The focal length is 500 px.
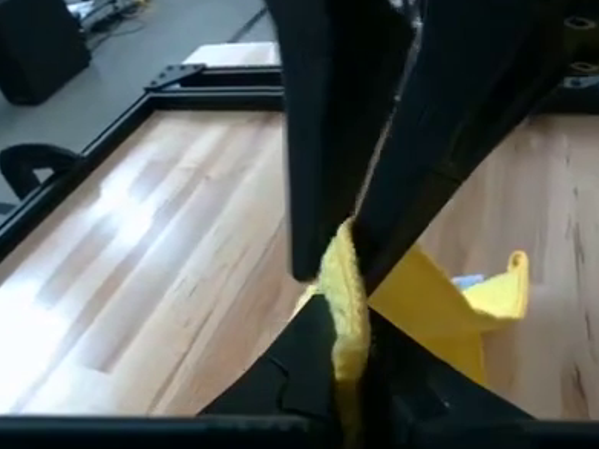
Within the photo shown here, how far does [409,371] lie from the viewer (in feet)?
0.23

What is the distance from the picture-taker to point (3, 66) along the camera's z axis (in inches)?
110.96

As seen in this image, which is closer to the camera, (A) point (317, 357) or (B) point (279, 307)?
(A) point (317, 357)

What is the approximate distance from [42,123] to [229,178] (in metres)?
2.71

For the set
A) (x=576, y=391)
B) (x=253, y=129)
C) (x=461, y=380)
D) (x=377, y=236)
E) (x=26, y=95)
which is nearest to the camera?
(x=461, y=380)

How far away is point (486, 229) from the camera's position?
1.142 ft

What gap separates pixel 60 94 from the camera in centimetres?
301.9

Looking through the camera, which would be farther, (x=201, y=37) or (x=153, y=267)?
(x=201, y=37)

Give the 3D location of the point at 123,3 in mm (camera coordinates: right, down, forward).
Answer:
(-1350, -1689, 3806)

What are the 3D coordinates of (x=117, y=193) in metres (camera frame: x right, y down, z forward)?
(-0.179, -0.030, 0.485)

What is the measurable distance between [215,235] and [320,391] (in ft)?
1.15

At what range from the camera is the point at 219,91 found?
580 millimetres

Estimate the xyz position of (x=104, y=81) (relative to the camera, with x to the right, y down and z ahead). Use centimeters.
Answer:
(-118.4, -86.6, 301.9)

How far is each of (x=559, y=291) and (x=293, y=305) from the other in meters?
0.17

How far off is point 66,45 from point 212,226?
3194 millimetres

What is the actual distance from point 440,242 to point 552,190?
0.10 meters

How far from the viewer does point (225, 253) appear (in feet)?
1.27

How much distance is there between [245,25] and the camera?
126.13 inches

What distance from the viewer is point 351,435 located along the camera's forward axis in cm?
7.8

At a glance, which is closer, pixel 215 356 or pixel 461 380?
pixel 461 380

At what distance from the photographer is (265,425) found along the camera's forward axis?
0.115 ft

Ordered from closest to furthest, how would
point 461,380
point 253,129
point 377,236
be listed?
point 461,380 → point 377,236 → point 253,129

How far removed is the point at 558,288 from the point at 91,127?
267.4cm
